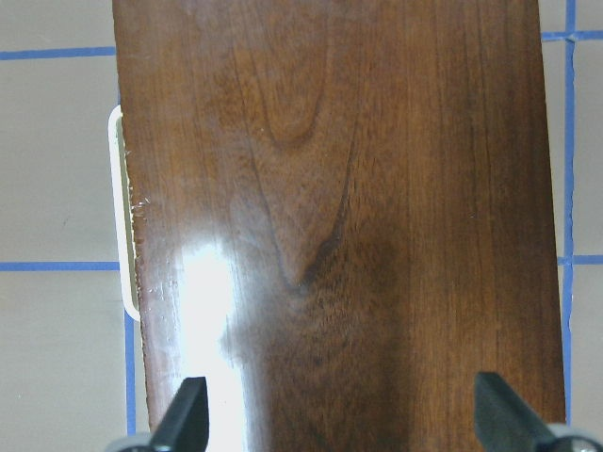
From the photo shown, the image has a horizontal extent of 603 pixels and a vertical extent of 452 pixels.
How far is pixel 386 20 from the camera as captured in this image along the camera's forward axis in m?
0.268

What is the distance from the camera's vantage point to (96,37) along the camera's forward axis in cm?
49.0

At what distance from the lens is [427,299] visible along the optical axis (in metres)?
0.273

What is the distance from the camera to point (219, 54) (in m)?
0.271

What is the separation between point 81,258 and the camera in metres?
0.495

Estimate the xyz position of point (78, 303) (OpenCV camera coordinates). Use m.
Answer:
(-0.256, 0.086, 0.496)

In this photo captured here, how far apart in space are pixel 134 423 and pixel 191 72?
40.9cm

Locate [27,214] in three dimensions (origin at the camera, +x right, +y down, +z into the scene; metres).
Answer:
(-0.315, -0.016, 0.497)

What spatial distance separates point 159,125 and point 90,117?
0.892ft

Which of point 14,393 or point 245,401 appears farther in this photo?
point 14,393

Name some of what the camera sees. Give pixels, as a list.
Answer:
- white handle (122,212)

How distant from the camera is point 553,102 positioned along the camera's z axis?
0.465m

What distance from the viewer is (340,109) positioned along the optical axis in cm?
27.1

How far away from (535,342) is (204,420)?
0.220 m

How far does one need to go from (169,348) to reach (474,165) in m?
0.223

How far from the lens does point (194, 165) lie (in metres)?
0.273

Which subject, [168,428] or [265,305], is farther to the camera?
[265,305]
